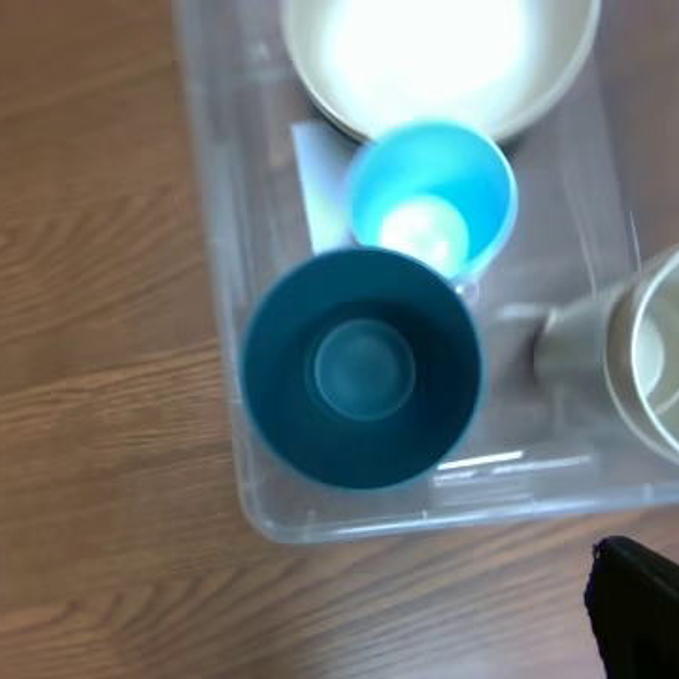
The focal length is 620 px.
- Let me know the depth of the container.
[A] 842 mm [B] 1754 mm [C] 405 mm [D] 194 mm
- [C] 405 mm
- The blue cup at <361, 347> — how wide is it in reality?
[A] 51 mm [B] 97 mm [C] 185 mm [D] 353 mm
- [B] 97 mm
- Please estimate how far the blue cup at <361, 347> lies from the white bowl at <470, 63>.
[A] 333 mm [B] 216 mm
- [B] 216 mm
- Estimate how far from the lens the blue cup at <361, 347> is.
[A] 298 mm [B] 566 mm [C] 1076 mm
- [A] 298 mm
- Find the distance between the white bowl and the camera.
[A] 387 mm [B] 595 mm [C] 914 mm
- [A] 387 mm
